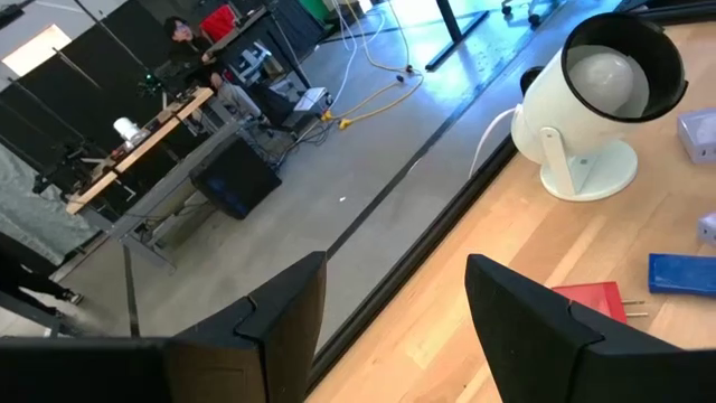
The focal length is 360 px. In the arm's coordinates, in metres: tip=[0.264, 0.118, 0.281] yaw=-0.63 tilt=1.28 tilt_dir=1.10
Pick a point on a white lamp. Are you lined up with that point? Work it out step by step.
White lamp: at (610, 84)
Spot straight below the gripper: below the picture
Error right in the picture ≈ 0.179 m
Error up in the picture ≈ 0.264 m
Picture right, in the arm's axes = (cos(yaw), sin(yaw)) = (cos(-0.63), sin(-0.63)) = (0.808, -0.589)
Picture up, in the arm's axes = (-sin(yaw), cos(yaw)) = (0.589, 0.808)
Move = error right × picture right + error up × picture up = 0.179 × (0.808, -0.589) + 0.264 × (0.589, 0.808) = (0.300, 0.108) m
Target = tip + move = (0.264, 0.118) + (0.300, 0.108) = (0.564, 0.226) m
Distance to move = √(0.300² + 0.108²) = 0.319 m
Lined up (within 0.02 m)? 0.319 ≥ 0.02, so no
